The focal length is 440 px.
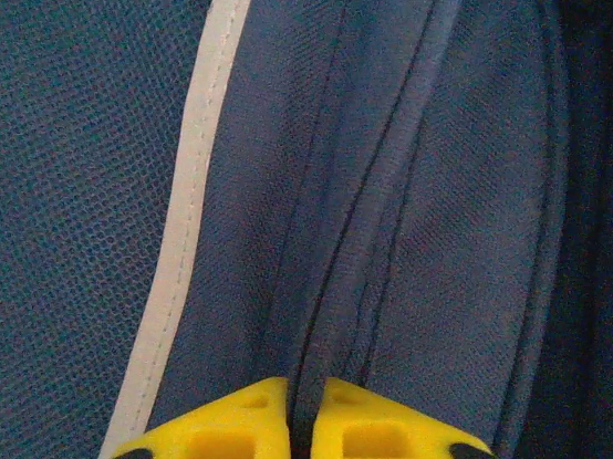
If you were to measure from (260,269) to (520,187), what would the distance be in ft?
0.256

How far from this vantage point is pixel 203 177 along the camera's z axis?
0.101m

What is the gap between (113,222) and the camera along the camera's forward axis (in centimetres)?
10.8

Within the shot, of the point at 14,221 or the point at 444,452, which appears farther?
the point at 14,221

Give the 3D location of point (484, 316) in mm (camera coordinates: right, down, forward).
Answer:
(49, 24, 120)

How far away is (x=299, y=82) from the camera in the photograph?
0.110 m

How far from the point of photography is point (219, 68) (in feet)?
0.323

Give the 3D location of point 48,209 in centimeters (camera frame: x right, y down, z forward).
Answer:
(-6.5, -0.5, 10.7)

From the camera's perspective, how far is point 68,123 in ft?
0.360

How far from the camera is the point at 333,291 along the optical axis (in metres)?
0.076

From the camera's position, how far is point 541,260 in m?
0.125

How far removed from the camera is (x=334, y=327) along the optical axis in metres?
0.075

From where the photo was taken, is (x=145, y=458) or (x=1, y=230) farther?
(x=1, y=230)

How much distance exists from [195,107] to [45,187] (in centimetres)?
4.5

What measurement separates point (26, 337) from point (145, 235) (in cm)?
3.9

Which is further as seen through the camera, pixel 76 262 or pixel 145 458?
pixel 76 262

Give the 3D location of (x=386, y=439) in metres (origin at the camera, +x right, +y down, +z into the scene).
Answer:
(0.013, 0.034, 0.071)

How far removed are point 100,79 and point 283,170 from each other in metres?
0.054

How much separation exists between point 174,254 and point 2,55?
0.230ft

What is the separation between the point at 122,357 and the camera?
0.107 metres

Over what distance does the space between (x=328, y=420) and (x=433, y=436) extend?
0.016m
